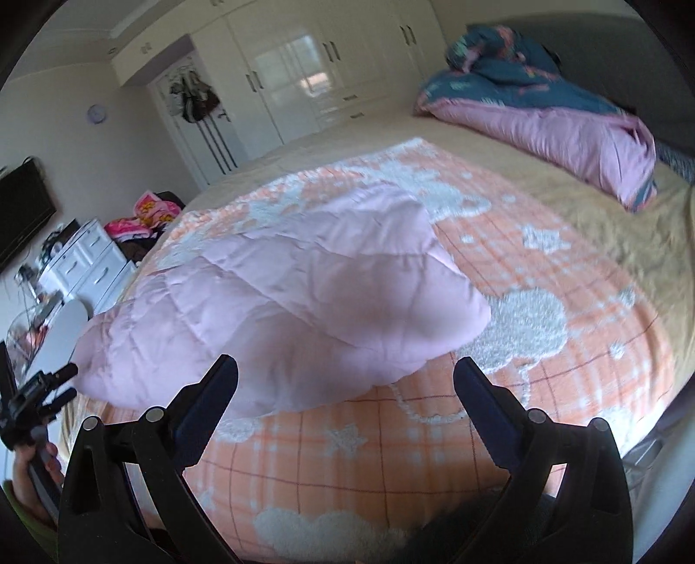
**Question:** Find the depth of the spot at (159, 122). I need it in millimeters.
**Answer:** 2295 millimeters

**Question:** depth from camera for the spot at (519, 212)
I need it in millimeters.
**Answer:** 336 millimeters

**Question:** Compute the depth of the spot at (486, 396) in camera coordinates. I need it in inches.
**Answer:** 3 inches

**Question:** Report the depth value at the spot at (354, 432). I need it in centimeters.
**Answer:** 21 centimeters

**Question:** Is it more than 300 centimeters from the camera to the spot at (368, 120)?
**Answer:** No

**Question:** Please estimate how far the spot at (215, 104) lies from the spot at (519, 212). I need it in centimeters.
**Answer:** 336 centimeters

